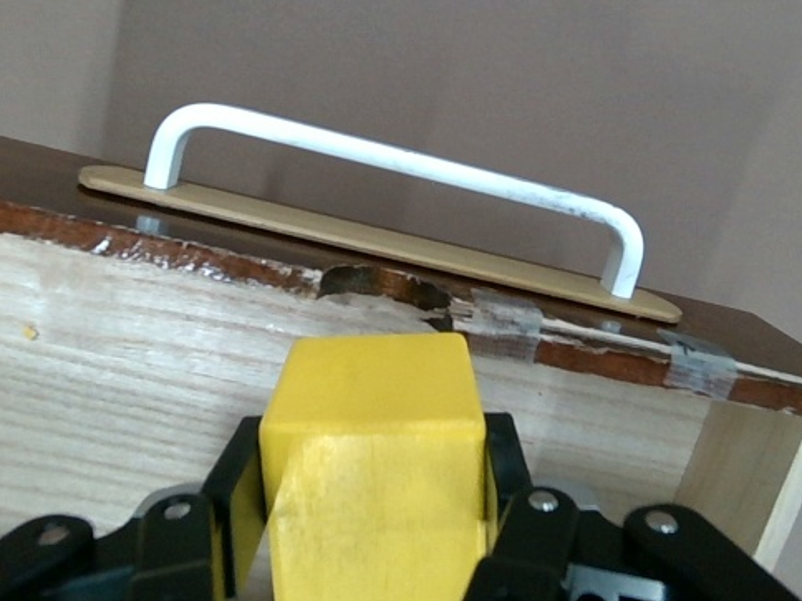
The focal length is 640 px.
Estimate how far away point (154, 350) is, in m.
0.24
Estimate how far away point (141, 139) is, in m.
0.33
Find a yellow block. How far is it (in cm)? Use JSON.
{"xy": [372, 431], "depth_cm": 13.6}
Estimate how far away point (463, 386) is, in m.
0.15
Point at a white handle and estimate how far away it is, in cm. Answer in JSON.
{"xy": [199, 116], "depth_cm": 19.3}
